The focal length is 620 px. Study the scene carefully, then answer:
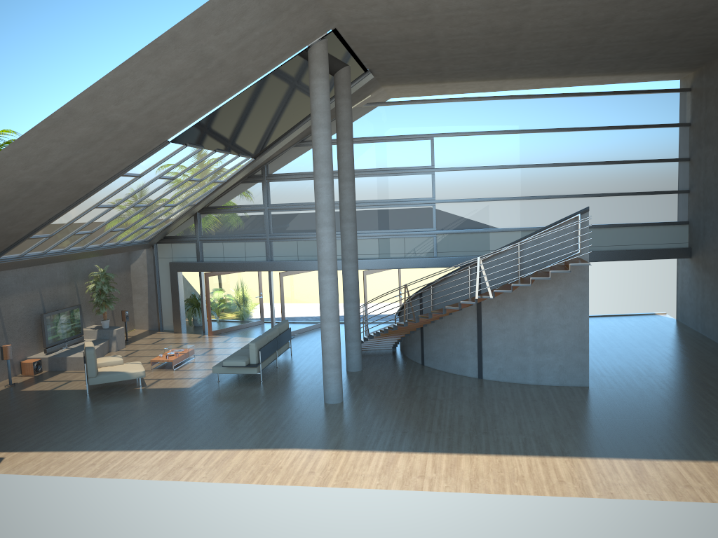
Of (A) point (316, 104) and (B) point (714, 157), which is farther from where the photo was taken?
(B) point (714, 157)

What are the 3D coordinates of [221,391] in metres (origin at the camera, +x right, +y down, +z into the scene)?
(-2.95, 2.62, 13.32)

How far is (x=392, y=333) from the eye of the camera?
46.8ft

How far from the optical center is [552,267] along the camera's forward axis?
1194 cm

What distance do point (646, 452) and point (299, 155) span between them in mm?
12398

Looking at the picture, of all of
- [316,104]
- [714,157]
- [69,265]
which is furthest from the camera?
[69,265]

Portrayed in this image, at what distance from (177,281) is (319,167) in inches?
380

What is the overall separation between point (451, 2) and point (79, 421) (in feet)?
33.1

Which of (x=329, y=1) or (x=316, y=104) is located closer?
(x=329, y=1)

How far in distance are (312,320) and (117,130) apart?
10.3m

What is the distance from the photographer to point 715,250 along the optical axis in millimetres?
15841

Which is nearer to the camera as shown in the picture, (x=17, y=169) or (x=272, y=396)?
(x=17, y=169)

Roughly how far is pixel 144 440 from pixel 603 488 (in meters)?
7.31

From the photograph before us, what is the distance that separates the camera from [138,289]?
2059 cm

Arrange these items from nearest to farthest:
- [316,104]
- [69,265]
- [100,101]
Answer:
1. [100,101]
2. [316,104]
3. [69,265]

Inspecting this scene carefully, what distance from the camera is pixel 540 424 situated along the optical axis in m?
10.6

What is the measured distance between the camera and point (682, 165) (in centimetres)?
1758

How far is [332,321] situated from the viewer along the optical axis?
12009 mm

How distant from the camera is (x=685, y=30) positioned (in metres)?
12.6

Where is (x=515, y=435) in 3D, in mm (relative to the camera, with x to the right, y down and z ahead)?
(2554, 2726, 10180)

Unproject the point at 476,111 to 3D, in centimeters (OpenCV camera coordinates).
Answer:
(330, -444, 1747)

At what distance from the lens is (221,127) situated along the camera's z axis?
13.1m

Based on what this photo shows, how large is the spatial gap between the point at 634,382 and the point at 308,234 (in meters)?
9.73
